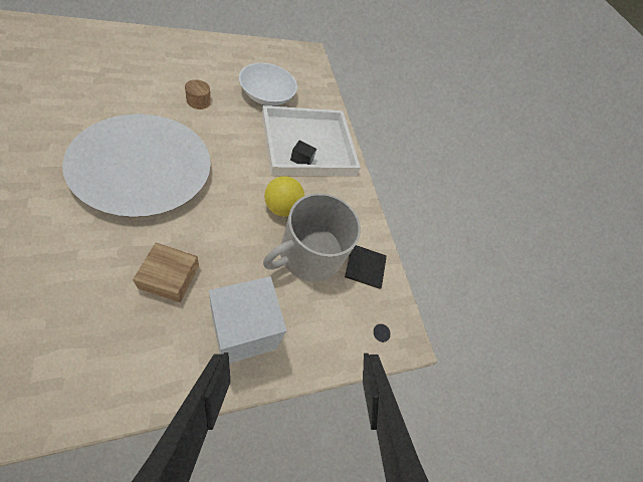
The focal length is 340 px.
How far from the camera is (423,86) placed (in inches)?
85.23

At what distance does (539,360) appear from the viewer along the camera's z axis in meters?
1.387

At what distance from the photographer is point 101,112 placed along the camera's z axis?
0.506m

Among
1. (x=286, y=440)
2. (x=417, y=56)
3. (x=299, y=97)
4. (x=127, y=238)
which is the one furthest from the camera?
(x=417, y=56)

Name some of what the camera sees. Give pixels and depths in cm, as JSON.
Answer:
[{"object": "block", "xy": [247, 318], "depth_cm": 32.5}, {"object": "coin", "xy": [382, 332], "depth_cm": 44.0}, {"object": "mug", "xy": [319, 233], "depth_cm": 48.9}, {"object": "plate", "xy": [136, 165], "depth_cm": 47.2}, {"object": "tile", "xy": [366, 266], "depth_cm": 47.8}, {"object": "ball", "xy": [282, 195], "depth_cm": 44.8}]

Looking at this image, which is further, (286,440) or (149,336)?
(286,440)

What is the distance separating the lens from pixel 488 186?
184.4 centimetres

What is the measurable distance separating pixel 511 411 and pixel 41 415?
1426mm

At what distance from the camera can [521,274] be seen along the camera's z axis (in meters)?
1.592

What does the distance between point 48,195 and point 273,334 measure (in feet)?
1.137

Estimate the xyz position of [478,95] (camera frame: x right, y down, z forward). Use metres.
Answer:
(1.054, -0.973, 2.270)

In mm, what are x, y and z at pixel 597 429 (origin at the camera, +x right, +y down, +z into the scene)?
(1060, 724, 1301)

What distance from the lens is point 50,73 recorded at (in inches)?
20.43

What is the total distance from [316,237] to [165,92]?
13.87 inches

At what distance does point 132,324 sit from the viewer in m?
0.376

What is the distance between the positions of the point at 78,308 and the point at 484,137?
7.280 ft

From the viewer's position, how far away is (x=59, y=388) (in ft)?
1.094

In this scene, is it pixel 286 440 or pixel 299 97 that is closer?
pixel 299 97
